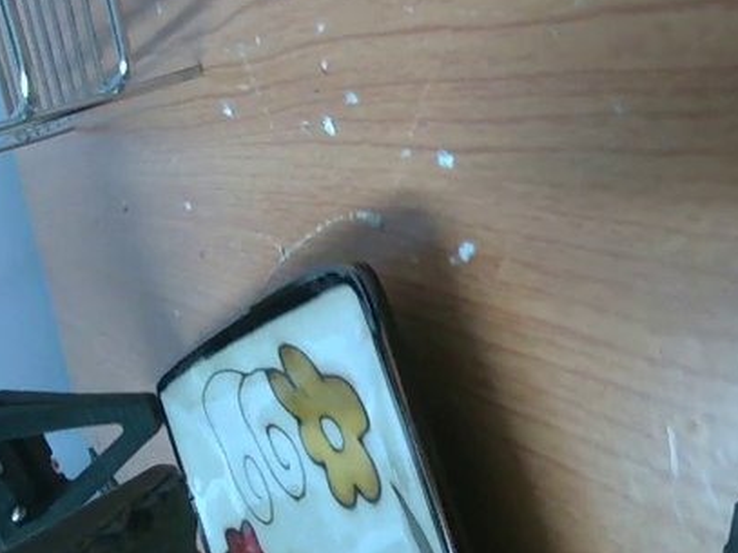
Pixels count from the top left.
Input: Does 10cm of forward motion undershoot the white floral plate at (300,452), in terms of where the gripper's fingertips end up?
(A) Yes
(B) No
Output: B
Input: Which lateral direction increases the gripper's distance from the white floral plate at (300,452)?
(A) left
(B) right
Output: B
